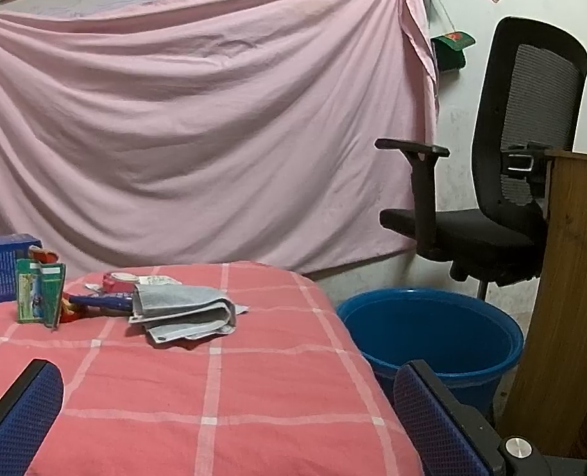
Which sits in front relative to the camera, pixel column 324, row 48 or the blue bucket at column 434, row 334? The blue bucket at column 434, row 334
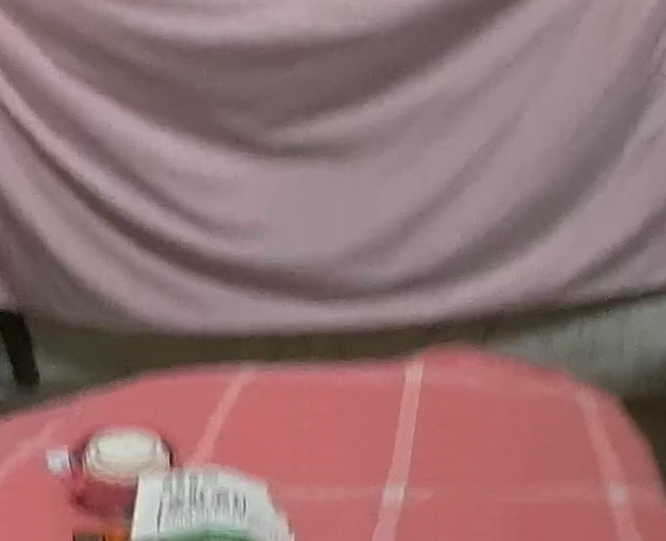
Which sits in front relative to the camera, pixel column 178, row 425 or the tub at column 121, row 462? The tub at column 121, row 462
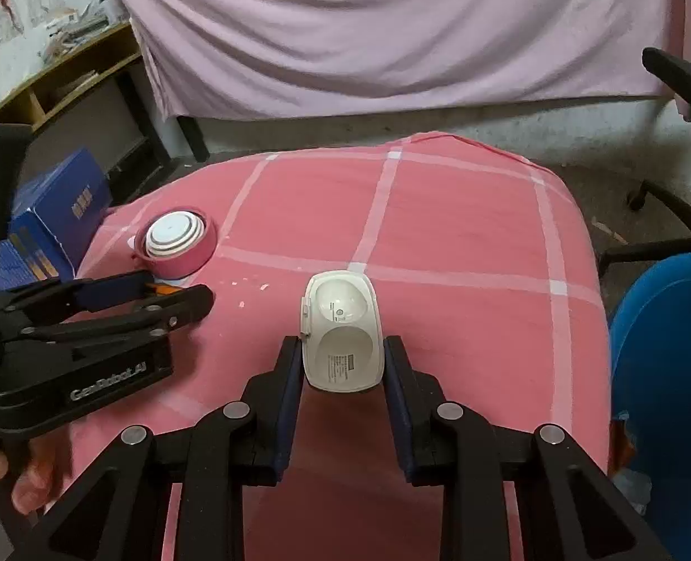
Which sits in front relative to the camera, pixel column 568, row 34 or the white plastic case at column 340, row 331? The white plastic case at column 340, row 331
